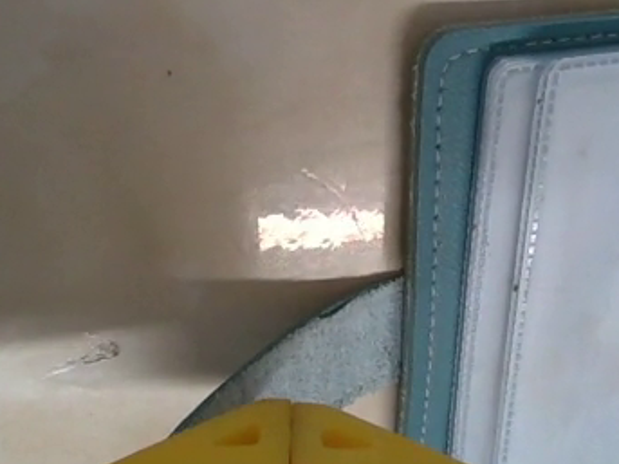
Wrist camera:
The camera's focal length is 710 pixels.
From where the picture was taken, the spot at pixel (423, 33) is about one hundred three millimetres away.
The photo places the open card holder at (434, 210) at a depth of one hundred twelve millimetres.
Seen from the camera, the spot at pixel (239, 118) lies at a depth of one hundred millimetres.
Measured from the camera, the farther of the spot at pixel (352, 69) and the spot at pixel (563, 457) is the spot at pixel (563, 457).
In camera coordinates, the spot at pixel (87, 253) has a depth of one hundred two millimetres.
The photo places the spot at pixel (331, 307) at a depth of one hundred eighteen millimetres.
In camera coordinates, the spot at pixel (468, 195) has a depth of one hundred twelve millimetres.
